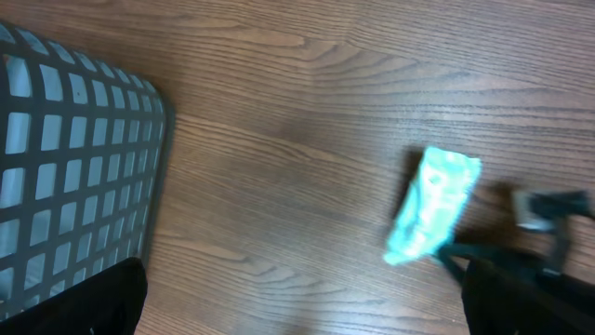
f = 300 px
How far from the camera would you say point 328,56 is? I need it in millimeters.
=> Roughly 352 mm
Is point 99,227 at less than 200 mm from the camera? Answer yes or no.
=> No
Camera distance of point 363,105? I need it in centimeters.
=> Roughly 35.1 cm
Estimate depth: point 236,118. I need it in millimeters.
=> Roughly 382 mm
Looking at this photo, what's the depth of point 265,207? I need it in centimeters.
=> Roughly 38.9 cm
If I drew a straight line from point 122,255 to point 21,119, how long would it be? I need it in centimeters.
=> Roughly 20.2 cm
